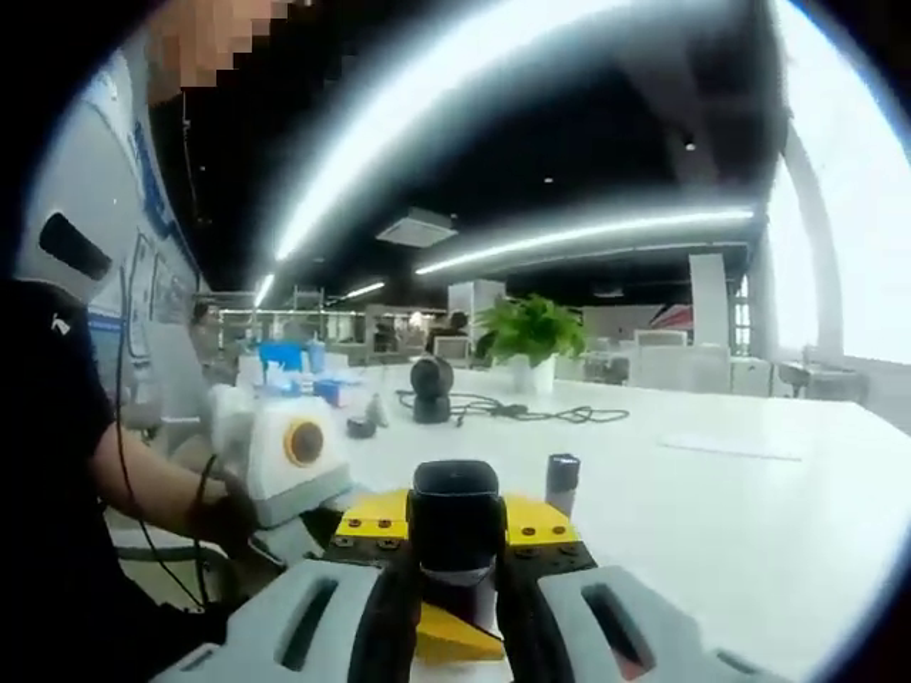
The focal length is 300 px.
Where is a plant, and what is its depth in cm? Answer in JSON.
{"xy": [535, 327], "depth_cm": 86.5}
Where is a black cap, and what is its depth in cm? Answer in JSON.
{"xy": [564, 466], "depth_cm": 22.2}
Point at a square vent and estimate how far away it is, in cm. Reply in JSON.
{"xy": [422, 228], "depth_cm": 354.6}
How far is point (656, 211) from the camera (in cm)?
281.2
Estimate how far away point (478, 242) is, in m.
4.297
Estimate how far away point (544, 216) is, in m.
3.431
